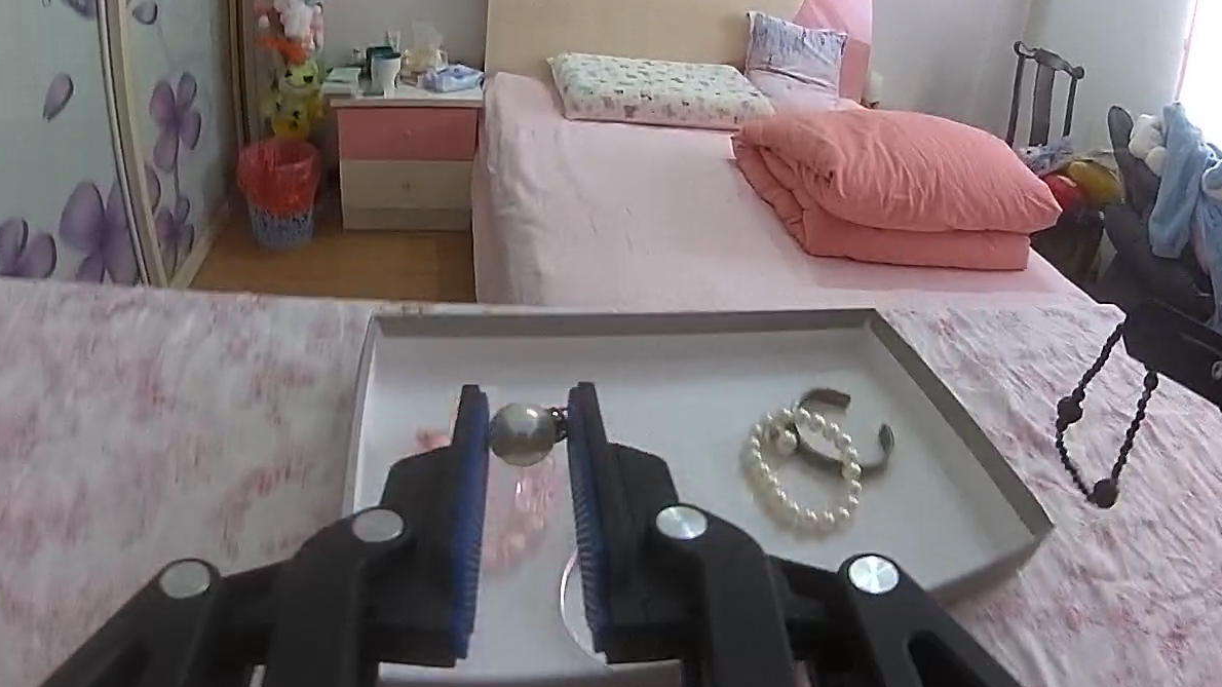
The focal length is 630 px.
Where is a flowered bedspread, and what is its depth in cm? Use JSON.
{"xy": [26, 450], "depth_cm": 24.9}
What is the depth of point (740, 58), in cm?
215.8
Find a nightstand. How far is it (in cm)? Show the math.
Location: (408, 144)
Endpoints: (405, 229), (407, 86)
Size in the image = sqrt((407 - 405)^2 + (229 - 86)^2) = 143 px
True size ≈ 46.6 cm
Depth = focal length * true size / size in the image = 630 * 46.6 / 143 = 205.3 cm
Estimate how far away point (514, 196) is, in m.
1.344
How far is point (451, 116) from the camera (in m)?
1.882
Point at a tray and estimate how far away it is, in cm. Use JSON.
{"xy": [682, 385], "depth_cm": 35.5}
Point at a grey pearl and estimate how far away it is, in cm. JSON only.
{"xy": [522, 435], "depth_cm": 12.0}
